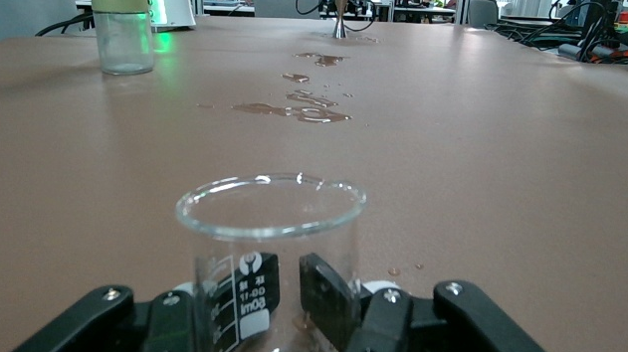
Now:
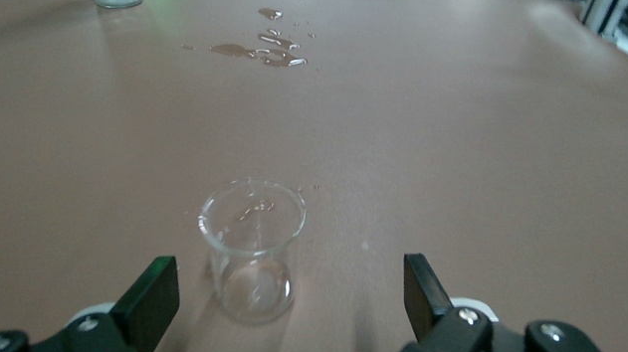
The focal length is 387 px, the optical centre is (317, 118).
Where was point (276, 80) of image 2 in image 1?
[317, 135]
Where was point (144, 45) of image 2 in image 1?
[154, 104]
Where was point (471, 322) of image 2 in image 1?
on the gripper
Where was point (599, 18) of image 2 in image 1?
out of view
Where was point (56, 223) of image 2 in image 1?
out of view
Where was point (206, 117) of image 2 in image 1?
[235, 176]
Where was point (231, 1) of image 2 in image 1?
[250, 69]
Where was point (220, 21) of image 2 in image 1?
[240, 84]
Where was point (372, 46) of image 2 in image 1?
[420, 103]
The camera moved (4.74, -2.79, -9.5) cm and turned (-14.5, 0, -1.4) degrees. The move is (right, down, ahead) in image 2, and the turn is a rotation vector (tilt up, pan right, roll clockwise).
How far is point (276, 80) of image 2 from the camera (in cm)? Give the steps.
In image 1: (317, 135)
Lens distortion: small
Without the rotation = (317, 135) rotated by (14.5, 0, 1.4) degrees = (318, 36)
Parallax in y = 36 - 80 = -44 px
Pixels from centre = 36 - 118 = -82 px
Depth = (focal length · move down - pixels from centre · move ahead) / parallax = (387 · (-2.79) - (-82) · (-9.5)) / (-44) = (-1079.73 - 779) / (-44) = -1858.73 / (-44) = 42.2 cm
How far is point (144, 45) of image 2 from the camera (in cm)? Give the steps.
In image 1: (154, 104)
Lens distortion: small
Without the rotation = (154, 104) rotated by (14.5, 0, 1.4) degrees = (148, -1)
Parallax in y = -1 - 45 = -46 px
Pixels from centre = -1 - 118 = -119 px
Depth = (focal length · move down - pixels from centre · move ahead) / parallax = (387 · (-2.79) - (-119) · (-9.5)) / (-46) = (-1079.73 - 1130.5) / (-46) = -2210.23 / (-46) = 48.0 cm
